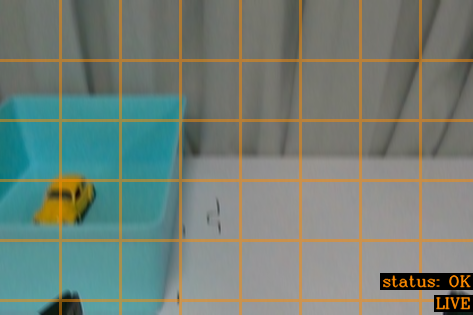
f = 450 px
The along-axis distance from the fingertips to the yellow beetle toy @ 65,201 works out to 0.35 metres.
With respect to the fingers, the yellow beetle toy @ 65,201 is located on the left.
